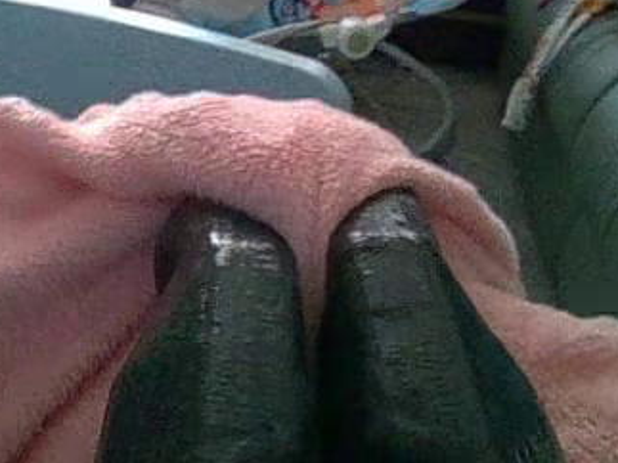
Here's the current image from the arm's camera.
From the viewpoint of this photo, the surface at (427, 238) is 77 millimeters away.
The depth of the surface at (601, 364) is 95 millimeters.
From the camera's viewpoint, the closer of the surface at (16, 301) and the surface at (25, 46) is the surface at (16, 301).
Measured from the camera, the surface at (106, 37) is 450 millimeters away.
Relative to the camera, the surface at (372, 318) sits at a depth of 68 millimeters.
